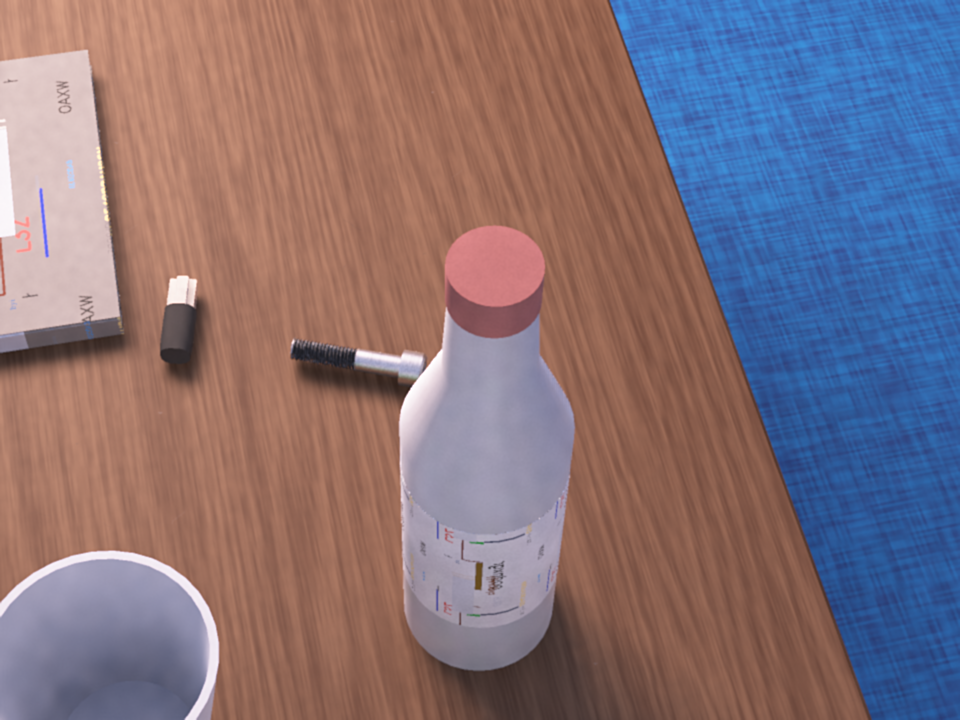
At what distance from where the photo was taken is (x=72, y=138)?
868mm

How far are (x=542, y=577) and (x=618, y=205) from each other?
0.772 feet

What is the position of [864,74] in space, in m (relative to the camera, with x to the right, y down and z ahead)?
(0.420, -0.312, 2.050)

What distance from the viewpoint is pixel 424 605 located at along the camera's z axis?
28.02 inches

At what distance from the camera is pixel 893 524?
1.746 meters

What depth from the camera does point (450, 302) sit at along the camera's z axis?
568 millimetres

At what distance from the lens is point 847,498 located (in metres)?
1.760

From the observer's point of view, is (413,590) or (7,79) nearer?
(413,590)

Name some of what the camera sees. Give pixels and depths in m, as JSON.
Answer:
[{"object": "bottle", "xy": [485, 463], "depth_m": 0.615}]

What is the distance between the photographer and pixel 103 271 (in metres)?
0.827

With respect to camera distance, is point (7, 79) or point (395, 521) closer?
point (395, 521)

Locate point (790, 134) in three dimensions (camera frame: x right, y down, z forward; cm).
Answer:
(33.1, -24.0, 200.1)

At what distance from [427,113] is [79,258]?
18.1cm

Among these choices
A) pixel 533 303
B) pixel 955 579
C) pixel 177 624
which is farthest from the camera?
pixel 955 579

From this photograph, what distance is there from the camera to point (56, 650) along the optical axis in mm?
696

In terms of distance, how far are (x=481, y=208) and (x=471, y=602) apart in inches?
9.35

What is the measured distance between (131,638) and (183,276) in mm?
184

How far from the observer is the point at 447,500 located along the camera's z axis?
631 millimetres
